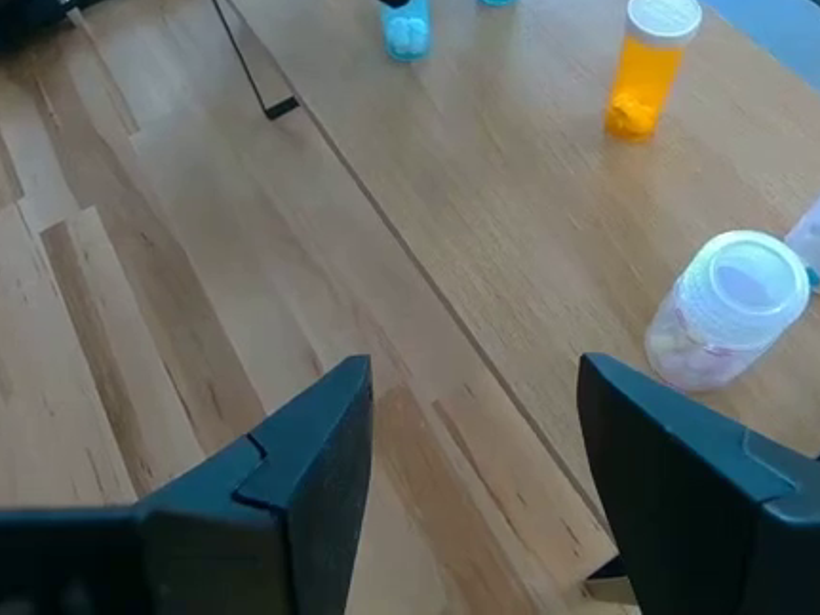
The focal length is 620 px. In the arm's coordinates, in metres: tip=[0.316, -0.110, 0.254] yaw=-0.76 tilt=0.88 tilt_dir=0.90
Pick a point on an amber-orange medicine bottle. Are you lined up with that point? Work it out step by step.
Amber-orange medicine bottle: pixel (663, 8)
Going straight down, the gripper lands at: (495, 543)
Offset right in the image ≈ 0.069 m
Offset up in the image ≈ 0.157 m
Image right, in the arm's axes = (cos(yaw), sin(yaw)) = (cos(-0.76), sin(-0.76)) = (0.725, -0.689)
Image up, in the arm's axes = (-sin(yaw), cos(yaw)) = (0.689, 0.725)
Move = offset right · image right + offset up · image up = 0.069 · (0.725, -0.689) + 0.157 · (0.689, 0.725) = (0.158, 0.066) m
Goal = tip + move = (0.316, -0.110) + (0.158, 0.066) = (0.474, -0.044) m
Distance to move = √(0.158² + 0.066²) = 0.171 m
Lined up (within 0.02 m)? 0.171 ≥ 0.02, so no
